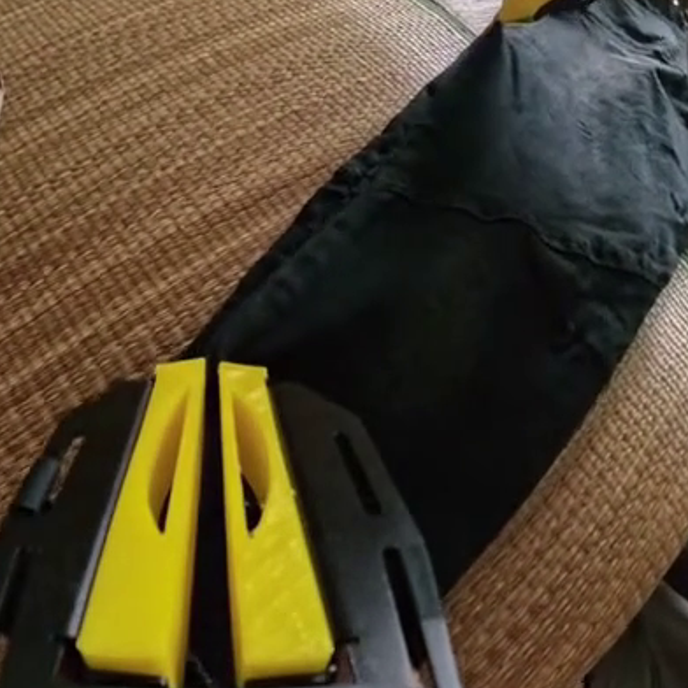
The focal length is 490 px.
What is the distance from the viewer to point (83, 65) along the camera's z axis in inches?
16.02

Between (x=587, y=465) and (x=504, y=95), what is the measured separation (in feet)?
1.325

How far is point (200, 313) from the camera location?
0.344 meters

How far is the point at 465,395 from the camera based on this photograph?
36.7cm

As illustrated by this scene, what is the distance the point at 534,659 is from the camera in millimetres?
315

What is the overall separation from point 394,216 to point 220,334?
0.180 metres

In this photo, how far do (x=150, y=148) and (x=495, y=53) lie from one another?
449mm

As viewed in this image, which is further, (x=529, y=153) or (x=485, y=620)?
(x=529, y=153)

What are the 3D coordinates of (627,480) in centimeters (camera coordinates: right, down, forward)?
(24.7, 10.9, 38.9)

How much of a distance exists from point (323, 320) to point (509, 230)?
0.203 metres

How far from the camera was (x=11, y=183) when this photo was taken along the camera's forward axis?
34.1cm

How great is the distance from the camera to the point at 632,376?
17.01 inches

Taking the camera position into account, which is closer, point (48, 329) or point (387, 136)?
point (48, 329)

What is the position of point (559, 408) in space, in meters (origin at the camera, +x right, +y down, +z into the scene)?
(0.174, 0.049, 0.387)

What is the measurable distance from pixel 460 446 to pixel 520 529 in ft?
0.261

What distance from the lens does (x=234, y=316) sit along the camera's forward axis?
347 mm

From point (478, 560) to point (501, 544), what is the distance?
0.071 feet

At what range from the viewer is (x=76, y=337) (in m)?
0.313

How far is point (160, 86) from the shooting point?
0.416 meters

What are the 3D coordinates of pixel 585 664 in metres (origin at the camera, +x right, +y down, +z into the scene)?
(0.200, 0.236, 0.320)
